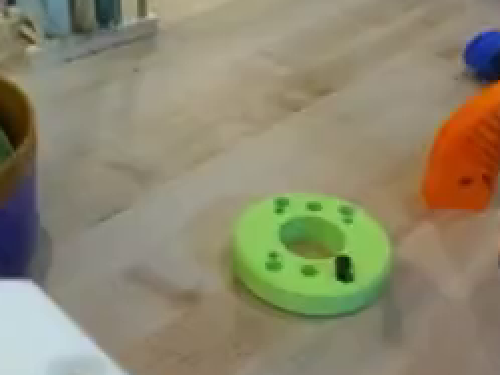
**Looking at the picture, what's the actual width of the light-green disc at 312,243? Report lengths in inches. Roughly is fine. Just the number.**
3

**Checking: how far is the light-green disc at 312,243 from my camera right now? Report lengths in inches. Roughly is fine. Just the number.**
17

